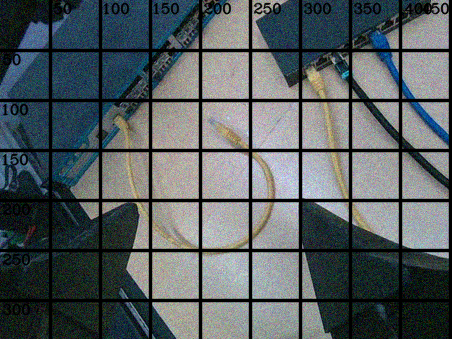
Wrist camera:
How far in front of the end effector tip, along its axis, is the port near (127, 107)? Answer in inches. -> 10.2 inches
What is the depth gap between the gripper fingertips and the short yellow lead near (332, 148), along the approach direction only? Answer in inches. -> 4.5 inches
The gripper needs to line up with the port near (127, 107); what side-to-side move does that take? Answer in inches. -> 5.6 inches left
